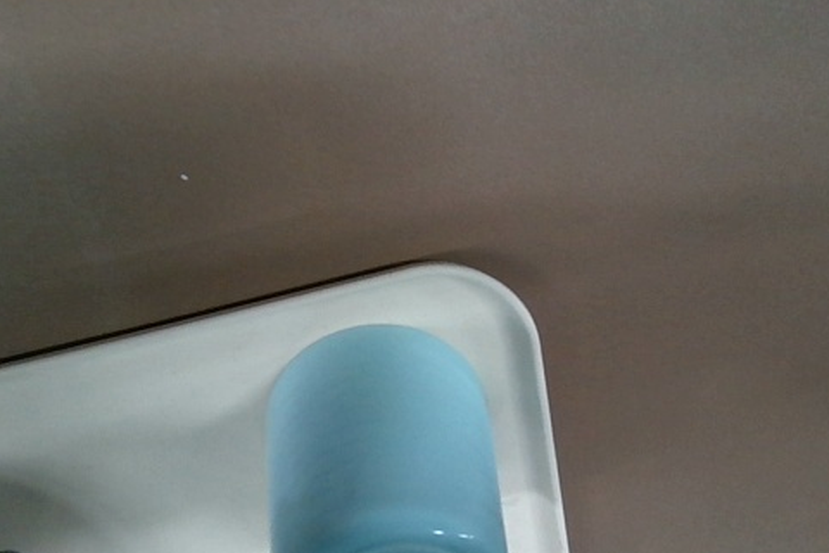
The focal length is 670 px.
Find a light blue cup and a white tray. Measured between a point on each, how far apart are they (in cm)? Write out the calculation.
Light blue cup: at (387, 533), depth ≈ 14.5 cm
White tray: at (104, 460), depth ≈ 22.3 cm
Offset in the image plane ≈ 9.9 cm
Depth offset = 22.3 - 14.5 = 7.8 cm
Straight-line distance = √(offset in the image plane² + depth offset²) = √(9.9² + 7.8²) = 12.6 cm
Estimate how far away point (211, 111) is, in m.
0.185
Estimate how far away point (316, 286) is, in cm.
21.2
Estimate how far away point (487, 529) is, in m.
0.156
